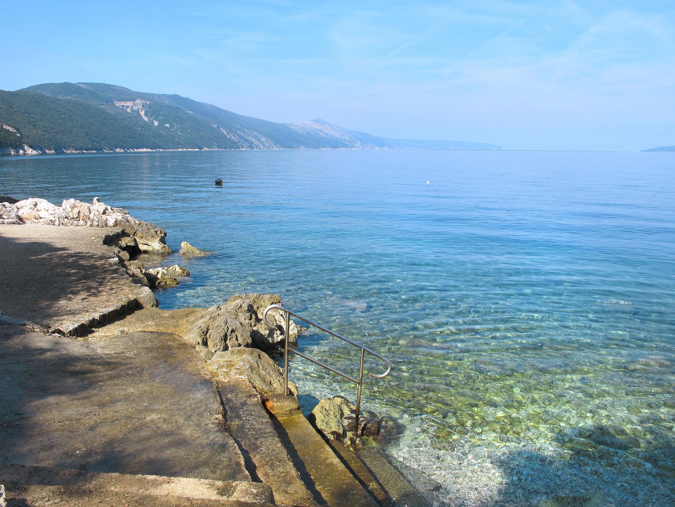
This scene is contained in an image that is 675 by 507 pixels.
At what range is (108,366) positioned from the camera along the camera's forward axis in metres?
6.14

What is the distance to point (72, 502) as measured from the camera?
3.15 m

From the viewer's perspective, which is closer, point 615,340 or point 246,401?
point 246,401

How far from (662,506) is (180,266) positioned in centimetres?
1330

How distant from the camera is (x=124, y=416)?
4793 mm

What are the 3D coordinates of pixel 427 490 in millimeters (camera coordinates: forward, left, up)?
(5055, -1031, -2703)

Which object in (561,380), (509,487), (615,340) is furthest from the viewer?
(615,340)

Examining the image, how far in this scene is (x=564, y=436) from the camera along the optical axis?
628 cm

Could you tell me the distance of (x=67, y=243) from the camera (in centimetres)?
1405

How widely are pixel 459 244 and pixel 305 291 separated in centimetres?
901

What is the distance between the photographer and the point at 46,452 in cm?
399

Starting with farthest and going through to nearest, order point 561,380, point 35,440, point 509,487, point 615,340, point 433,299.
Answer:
point 433,299, point 615,340, point 561,380, point 509,487, point 35,440

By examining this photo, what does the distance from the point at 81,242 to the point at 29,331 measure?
839 cm

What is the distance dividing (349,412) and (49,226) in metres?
16.1

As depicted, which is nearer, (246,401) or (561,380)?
(246,401)

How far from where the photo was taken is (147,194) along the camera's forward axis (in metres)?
35.6

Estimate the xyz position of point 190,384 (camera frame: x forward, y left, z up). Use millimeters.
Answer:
(5840, 1938, -1725)

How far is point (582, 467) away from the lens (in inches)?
224

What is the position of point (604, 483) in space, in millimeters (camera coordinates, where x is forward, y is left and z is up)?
(5434, -3278, -2817)

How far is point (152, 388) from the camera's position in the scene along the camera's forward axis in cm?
559

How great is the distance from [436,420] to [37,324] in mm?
6623

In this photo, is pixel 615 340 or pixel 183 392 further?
pixel 615 340

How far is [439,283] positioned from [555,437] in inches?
289
